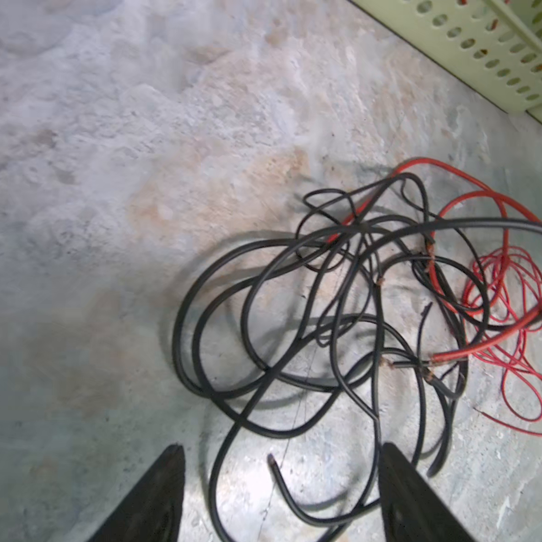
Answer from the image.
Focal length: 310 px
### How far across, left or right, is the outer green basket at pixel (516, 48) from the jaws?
It's 161 mm right.

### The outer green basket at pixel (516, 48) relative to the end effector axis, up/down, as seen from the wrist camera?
Target offset 126 mm up.

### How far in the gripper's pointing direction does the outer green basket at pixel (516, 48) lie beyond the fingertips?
Around 186 mm to go.

